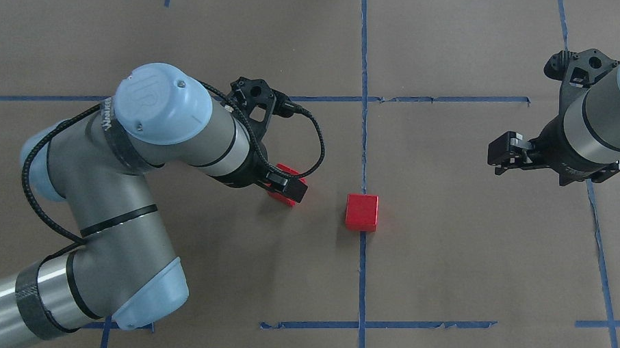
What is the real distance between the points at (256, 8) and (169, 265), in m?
0.63
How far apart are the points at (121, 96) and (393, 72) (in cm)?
55.5
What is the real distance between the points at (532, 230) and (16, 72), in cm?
99.6
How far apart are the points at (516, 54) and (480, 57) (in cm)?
7.2
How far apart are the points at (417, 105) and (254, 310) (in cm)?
45.6
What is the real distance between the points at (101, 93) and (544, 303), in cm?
86.8
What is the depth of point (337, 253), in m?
0.80
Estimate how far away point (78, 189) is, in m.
0.46
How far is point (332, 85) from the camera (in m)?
0.91
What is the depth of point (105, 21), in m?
0.95
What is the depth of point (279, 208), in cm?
82.3
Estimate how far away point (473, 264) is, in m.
0.79
